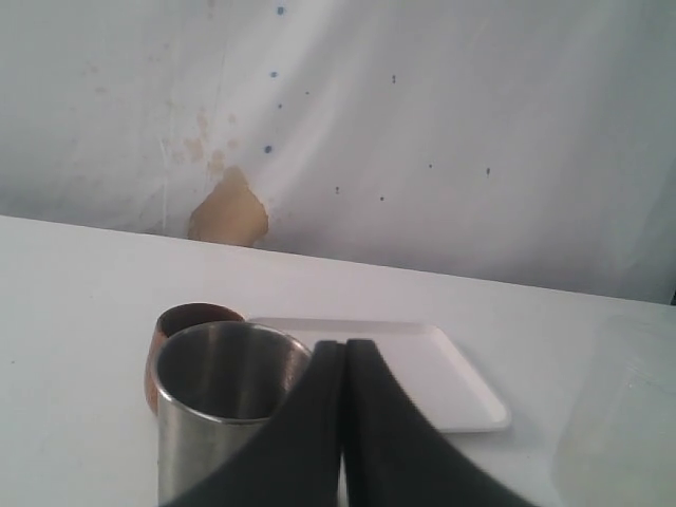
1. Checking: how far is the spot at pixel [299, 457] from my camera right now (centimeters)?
7
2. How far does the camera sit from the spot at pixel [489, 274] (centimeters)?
88
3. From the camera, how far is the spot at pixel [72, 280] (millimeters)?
592
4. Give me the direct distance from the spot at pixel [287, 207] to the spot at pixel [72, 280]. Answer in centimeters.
32
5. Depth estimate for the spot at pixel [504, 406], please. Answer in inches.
19
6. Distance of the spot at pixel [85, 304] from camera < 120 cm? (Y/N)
Y
